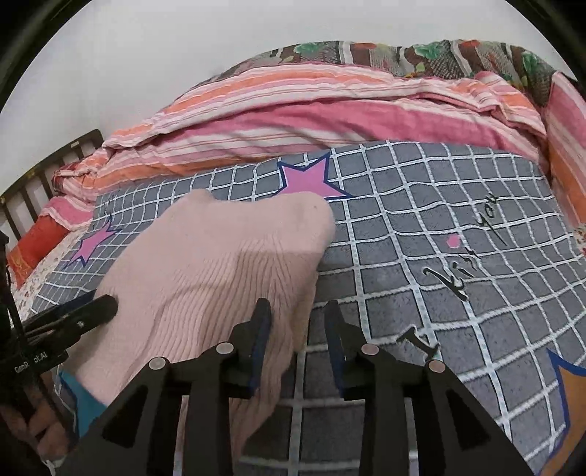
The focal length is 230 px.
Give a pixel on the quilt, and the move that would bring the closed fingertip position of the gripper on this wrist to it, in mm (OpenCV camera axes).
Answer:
(311, 117), offset (21, -242, 180)

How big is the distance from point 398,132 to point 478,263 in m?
0.227

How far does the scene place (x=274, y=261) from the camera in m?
0.151

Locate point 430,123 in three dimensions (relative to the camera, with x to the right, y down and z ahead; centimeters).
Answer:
(20.5, -19.4, 26.4)

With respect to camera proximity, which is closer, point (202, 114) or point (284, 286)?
point (284, 286)

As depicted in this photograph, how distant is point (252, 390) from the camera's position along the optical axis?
0.067 meters

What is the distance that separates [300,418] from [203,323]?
0.078 meters

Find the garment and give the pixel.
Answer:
[219, 264]

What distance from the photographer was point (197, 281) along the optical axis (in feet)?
0.482

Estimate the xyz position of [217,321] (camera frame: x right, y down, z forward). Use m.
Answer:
(-0.046, 0.042, 0.121)

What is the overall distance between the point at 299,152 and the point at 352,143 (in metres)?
0.087

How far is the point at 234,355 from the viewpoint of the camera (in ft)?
0.252

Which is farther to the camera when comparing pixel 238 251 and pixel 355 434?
pixel 238 251

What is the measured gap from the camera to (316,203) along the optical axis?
199 millimetres

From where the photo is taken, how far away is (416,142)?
0.273 metres

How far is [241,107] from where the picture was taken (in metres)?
0.320

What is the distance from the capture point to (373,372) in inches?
2.67

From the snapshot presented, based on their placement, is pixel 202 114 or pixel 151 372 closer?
pixel 151 372

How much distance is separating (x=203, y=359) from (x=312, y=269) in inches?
3.77
